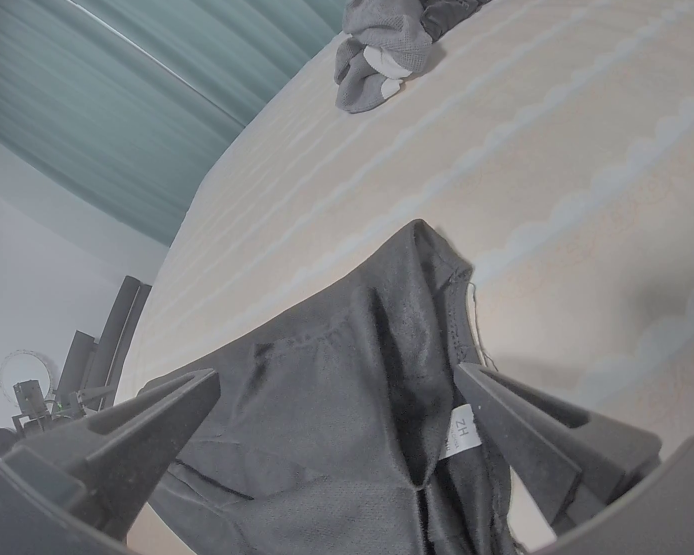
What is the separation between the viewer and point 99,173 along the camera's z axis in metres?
1.446

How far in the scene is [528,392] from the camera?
0.218 ft

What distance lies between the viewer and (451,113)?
7.55 inches

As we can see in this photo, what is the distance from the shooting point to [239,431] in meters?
0.187

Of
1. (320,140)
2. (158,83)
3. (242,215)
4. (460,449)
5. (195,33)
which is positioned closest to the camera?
(460,449)

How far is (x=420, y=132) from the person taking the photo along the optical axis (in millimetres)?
210

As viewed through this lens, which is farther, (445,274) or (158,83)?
(158,83)

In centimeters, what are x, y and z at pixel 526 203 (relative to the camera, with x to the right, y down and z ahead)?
(10.4, -3.9, 12.7)

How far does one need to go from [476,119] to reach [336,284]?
0.172 m

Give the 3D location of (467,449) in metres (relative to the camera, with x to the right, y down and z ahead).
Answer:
(0.054, 0.077, 0.101)

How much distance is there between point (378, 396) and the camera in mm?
128

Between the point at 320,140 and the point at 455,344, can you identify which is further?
the point at 320,140

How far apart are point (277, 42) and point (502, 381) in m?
1.627

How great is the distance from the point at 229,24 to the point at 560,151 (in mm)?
1633

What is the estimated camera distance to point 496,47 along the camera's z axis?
0.178 meters

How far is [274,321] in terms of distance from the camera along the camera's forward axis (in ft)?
0.760

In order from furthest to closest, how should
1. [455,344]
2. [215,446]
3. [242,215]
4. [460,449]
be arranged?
[242,215] > [215,446] > [455,344] > [460,449]

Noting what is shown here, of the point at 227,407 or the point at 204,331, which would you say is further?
the point at 204,331

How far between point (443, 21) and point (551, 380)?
0.421m

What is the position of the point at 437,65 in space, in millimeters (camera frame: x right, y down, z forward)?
(111, -241, 232)

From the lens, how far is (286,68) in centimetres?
112.7

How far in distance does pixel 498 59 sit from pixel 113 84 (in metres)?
2.073

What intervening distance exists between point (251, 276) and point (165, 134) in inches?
71.19
